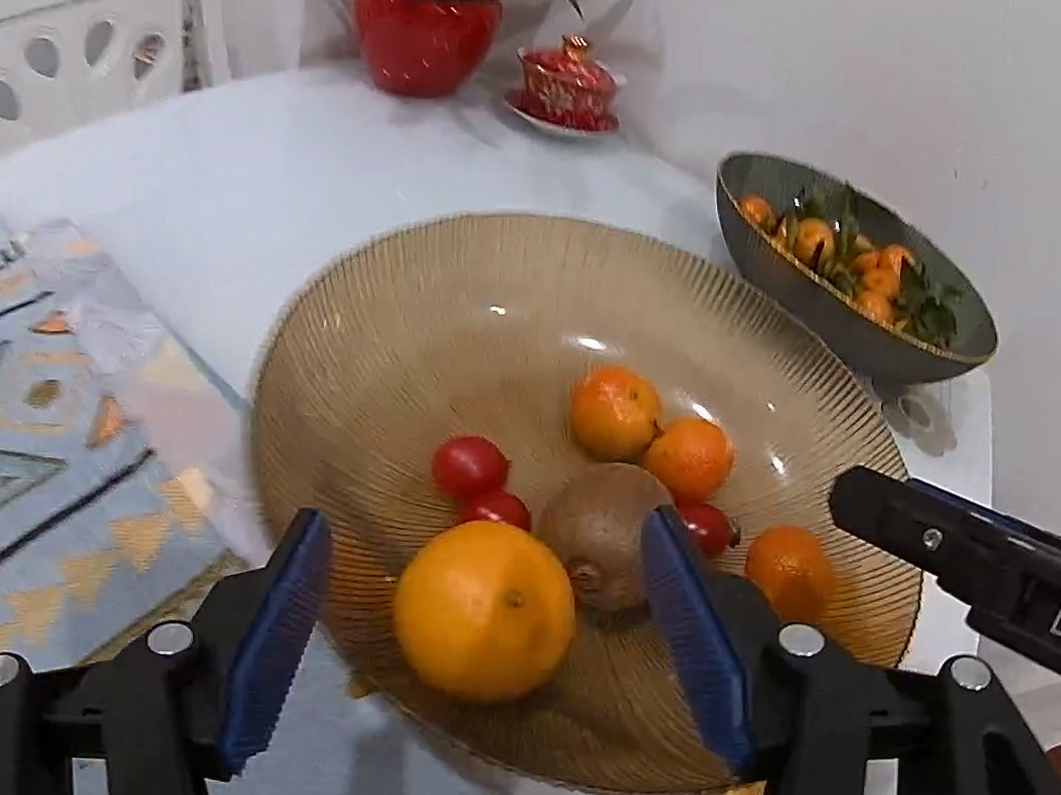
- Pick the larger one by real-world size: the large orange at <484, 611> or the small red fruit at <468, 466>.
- The large orange
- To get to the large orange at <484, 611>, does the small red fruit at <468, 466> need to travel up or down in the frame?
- Down
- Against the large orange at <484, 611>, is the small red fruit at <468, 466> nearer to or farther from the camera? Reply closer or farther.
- Farther
